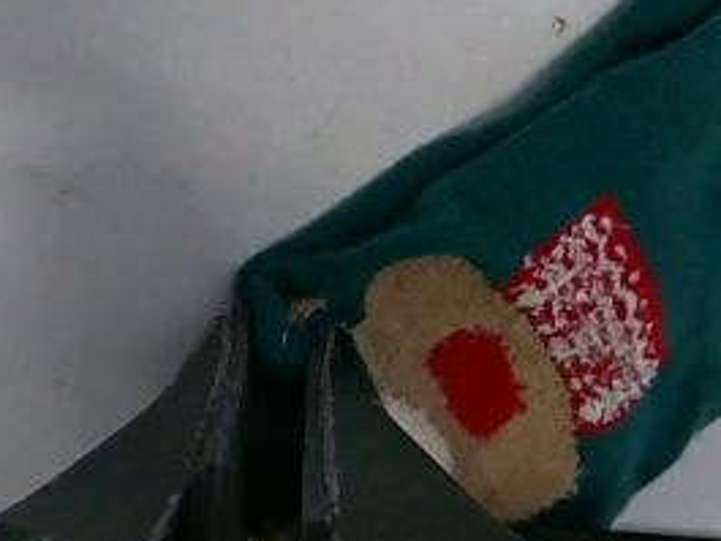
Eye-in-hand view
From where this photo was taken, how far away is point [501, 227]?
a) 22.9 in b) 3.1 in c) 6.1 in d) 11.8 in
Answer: c) 6.1 in
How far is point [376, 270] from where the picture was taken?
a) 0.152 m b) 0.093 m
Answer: a) 0.152 m
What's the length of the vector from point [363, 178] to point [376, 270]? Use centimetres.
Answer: 1.3 cm
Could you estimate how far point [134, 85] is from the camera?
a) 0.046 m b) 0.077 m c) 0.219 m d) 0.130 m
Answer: d) 0.130 m
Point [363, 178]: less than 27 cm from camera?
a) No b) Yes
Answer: b) Yes
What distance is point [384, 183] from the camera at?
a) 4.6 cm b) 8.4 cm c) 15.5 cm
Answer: c) 15.5 cm
